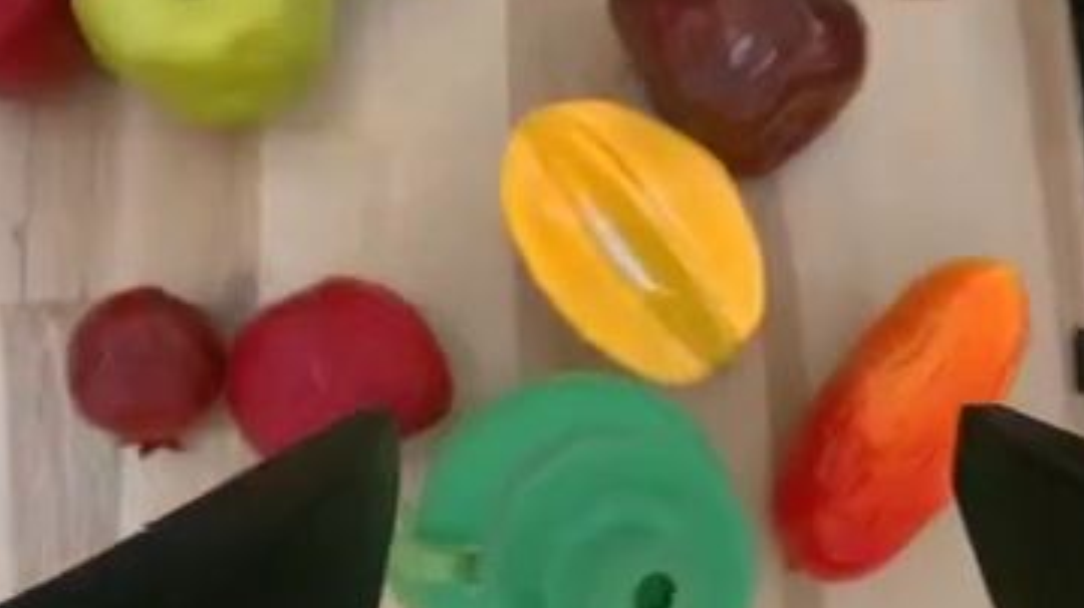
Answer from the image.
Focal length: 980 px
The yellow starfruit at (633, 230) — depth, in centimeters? 31.3 centimeters
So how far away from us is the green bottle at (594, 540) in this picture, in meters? 0.169 meters
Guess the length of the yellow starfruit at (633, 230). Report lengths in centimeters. 10.6 centimeters
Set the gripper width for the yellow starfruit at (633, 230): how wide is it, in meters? 0.072 meters
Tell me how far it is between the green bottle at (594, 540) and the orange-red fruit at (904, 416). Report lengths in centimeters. 17.7 centimeters
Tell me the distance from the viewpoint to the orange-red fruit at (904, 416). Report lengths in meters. 0.316 meters
